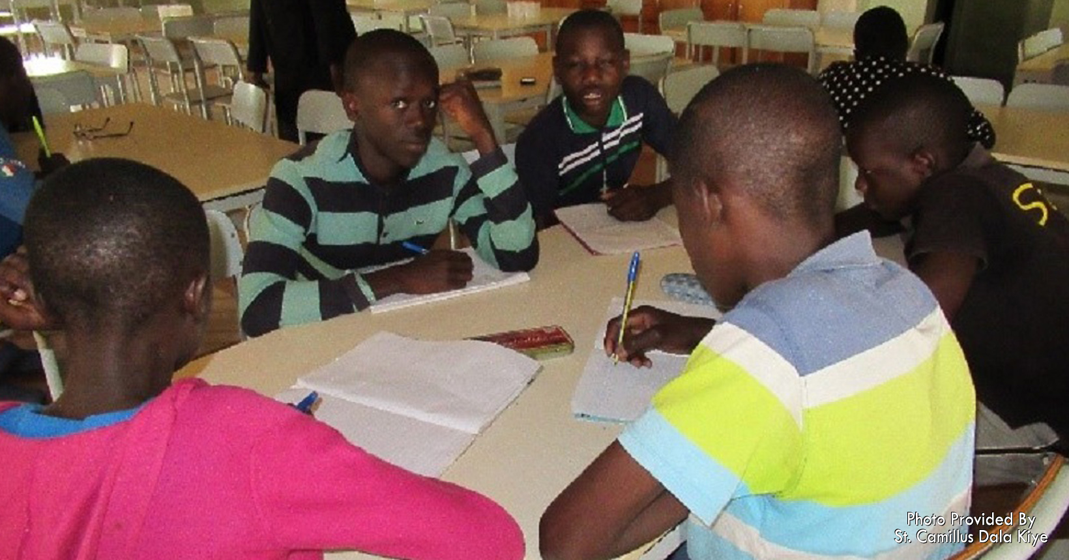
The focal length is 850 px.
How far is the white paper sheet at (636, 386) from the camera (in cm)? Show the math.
Edges: (675, 301), (590, 421)
Actual span parallel to the image plane ≈ 23.0 cm
Span in the image = sqrt((675 - 590)^2 + (421 - 301)^2) = 147 px
Depth = focal length * actual span / span in the image = 850 * 23.0 / 147 = 133.0 cm
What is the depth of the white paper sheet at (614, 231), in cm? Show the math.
Edges: (565, 228), (676, 228)
Actual span parallel to the image plane ≈ 26.6 cm
Span in the image = 676 - 565 = 111 px
Depth = focal length * actual span / span in the image = 850 * 26.6 / 111 = 203.7 cm
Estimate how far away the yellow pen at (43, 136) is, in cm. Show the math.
Edges: (33, 115), (49, 157)
Actual span parallel to the image plane ≈ 14.8 cm
Span in the image = sqrt((49 - 33)^2 + (157 - 115)^2) = 45 px
Depth = focal length * actual span / span in the image = 850 * 14.8 / 45 = 279.6 cm
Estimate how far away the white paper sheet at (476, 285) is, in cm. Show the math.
Edges: (368, 309), (528, 273)
Actual span parallel to the image plane ≈ 33.7 cm
Span in the image = sqrt((528 - 368)^2 + (309 - 273)^2) = 164 px
Depth = focal length * actual span / span in the image = 850 * 33.7 / 164 = 174.7 cm
